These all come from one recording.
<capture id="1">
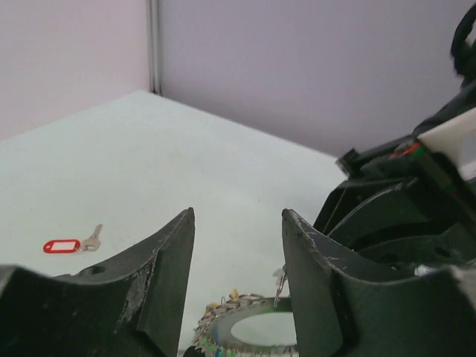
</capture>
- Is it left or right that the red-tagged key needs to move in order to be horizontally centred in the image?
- right
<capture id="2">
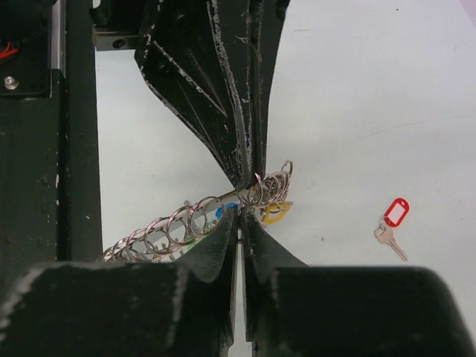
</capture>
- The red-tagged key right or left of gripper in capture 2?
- right
